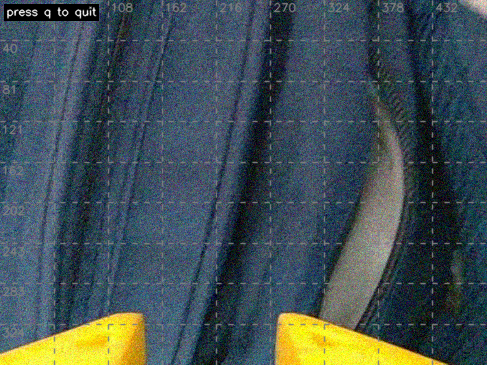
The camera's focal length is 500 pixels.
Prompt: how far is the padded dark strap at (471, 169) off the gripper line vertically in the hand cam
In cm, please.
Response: up by 1.8

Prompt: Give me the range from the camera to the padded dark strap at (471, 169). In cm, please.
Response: 11.5

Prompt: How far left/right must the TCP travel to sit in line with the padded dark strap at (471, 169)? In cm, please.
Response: right by 6.0

